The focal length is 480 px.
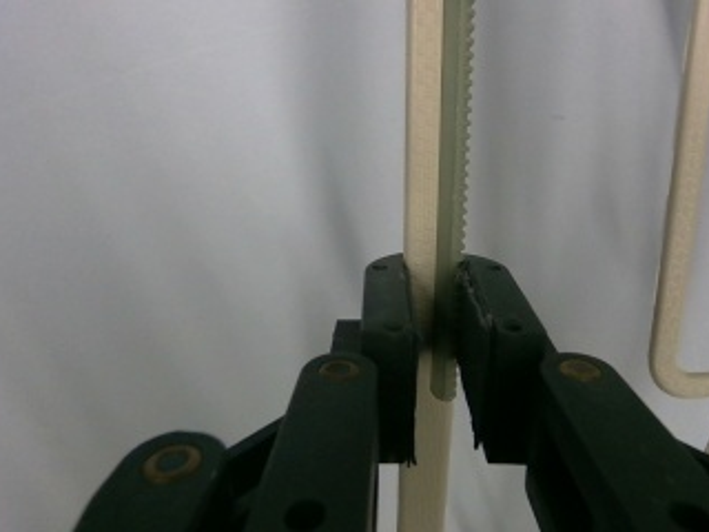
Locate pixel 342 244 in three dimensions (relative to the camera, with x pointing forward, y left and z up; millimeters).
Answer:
(147, 3, 6)

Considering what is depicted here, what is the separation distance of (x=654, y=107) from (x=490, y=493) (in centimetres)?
14.0

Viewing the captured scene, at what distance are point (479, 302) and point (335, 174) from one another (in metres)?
0.077

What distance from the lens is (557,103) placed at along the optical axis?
5.52 inches

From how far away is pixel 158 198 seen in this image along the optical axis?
0.466 ft

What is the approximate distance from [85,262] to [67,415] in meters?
0.049

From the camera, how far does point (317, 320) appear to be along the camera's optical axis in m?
0.152

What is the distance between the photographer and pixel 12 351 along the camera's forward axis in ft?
0.492

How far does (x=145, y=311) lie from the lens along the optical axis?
0.149 meters

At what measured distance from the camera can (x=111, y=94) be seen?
13.6 cm

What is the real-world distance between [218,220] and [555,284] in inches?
4.21

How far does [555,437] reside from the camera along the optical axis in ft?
0.195

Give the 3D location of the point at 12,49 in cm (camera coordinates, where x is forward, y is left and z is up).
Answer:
(13.3, 8.9, 5.7)

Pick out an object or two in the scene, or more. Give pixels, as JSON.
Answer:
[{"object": "cream plastic clothes hanger", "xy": [426, 167]}]

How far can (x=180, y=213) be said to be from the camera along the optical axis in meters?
0.143
